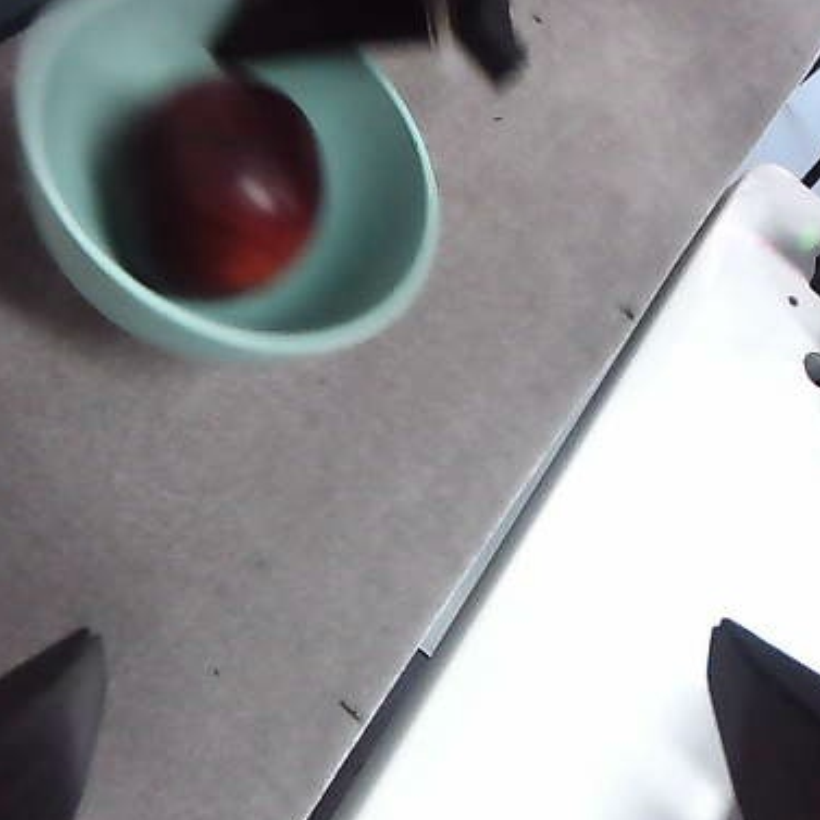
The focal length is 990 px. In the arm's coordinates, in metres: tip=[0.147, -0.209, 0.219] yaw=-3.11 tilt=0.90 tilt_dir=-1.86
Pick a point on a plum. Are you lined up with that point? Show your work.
Plum: pixel (225, 185)
Going straight down, the gripper lands at: (168, 814)
Offset right in the image ~ -0.013 m (measured parallel to the ground, though from here the point appears right of the landing spot)
Offset up in the image ~ 0.170 m
Image right, in the arm's axes = (cos(yaw), sin(yaw)) = (cos(-3.11), sin(-3.11)) = (-1.000, -0.032)
Image up, in the arm's axes = (-sin(yaw), cos(yaw)) = (0.032, -1.000)
Move = offset right * image right + offset up * image up = -0.013 * (-1.000, -0.032) + 0.170 * (0.032, -1.000) = (0.018, -0.170) m
Target = tip + move = (0.147, -0.209) + (0.018, -0.170) = (0.165, -0.379) m
Distance to move = sqrt(0.018**2 + (-0.170)**2) = 0.171 m
Lined up (within 0.02 m)? 0.171 >= 0.02, so no
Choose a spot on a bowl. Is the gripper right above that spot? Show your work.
Bowl: pixel (375, 262)
Going straight down, the gripper lands at: (168, 814)
Offset right in the image ~ 0.045 m
Offset up in the image ~ 0.176 m
Image right, in the arm's axes = (cos(yaw), sin(yaw)) = (cos(-3.11), sin(-3.11)) = (-1.000, -0.032)
Image up, in the arm's axes = (-sin(yaw), cos(yaw)) = (0.032, -1.000)
Move = offset right * image right + offset up * image up = 0.045 * (-1.000, -0.032) + 0.176 * (0.032, -1.000) = (-0.039, -0.177) m
Target = tip + move = (0.147, -0.209) + (-0.039, -0.177) = (0.108, -0.386) m
Distance to move = sqrt((-0.039)**2 + (-0.177)**2) = 0.181 m
Lined up (within 0.02 m)? 0.181 >= 0.02, so no
